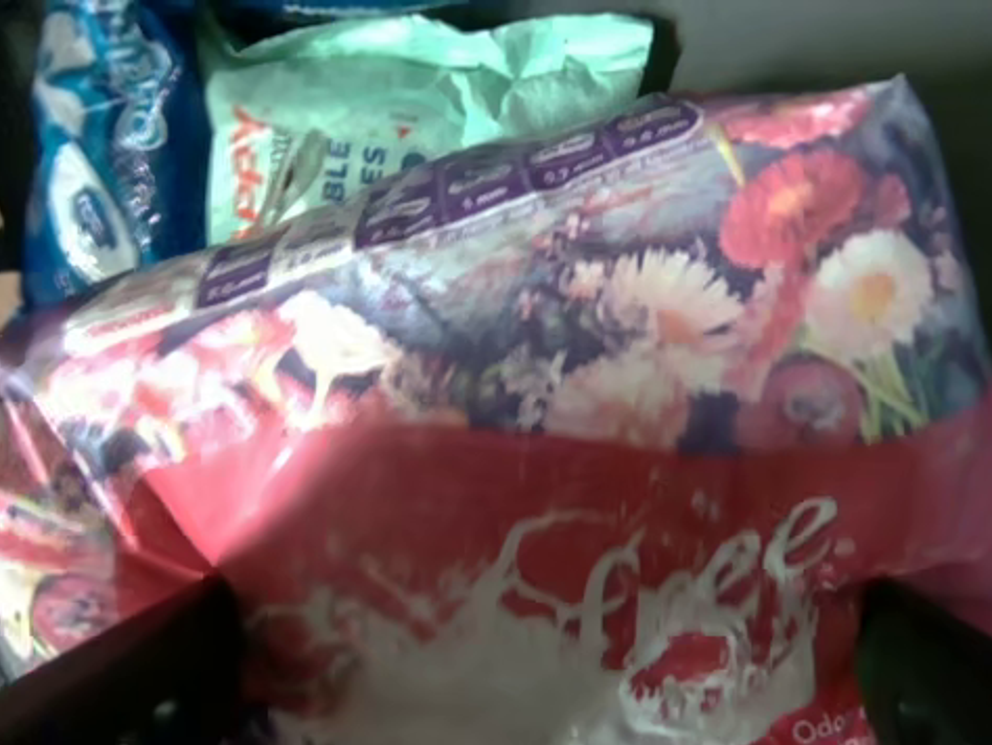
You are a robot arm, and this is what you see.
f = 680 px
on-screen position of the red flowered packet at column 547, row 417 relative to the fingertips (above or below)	Above.
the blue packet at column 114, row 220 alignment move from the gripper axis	3.2 inches left / 1.7 inches up.
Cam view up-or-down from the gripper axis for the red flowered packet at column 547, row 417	Up.
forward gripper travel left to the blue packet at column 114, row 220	2.2 inches.
